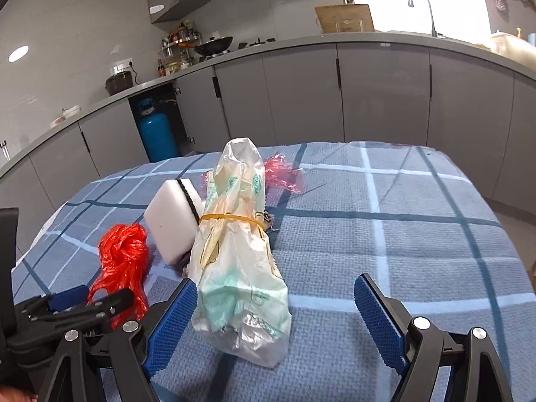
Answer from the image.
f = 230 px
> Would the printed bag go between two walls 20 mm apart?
Nope
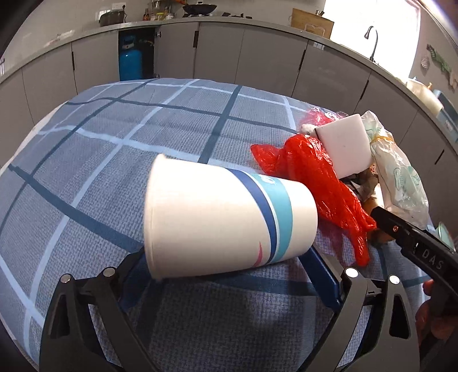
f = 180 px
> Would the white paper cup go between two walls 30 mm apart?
Nope
